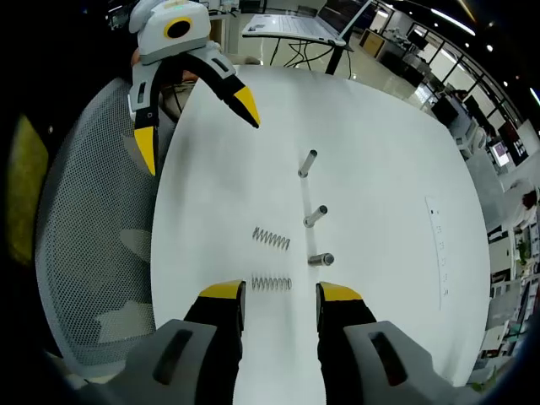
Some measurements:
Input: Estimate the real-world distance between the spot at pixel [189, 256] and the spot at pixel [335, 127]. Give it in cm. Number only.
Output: 37.5
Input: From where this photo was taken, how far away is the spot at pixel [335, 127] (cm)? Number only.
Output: 35.5
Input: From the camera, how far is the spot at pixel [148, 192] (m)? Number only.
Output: 0.265
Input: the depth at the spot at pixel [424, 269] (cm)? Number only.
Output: 26.8
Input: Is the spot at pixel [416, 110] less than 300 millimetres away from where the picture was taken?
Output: No
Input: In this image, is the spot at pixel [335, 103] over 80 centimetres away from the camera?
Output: No
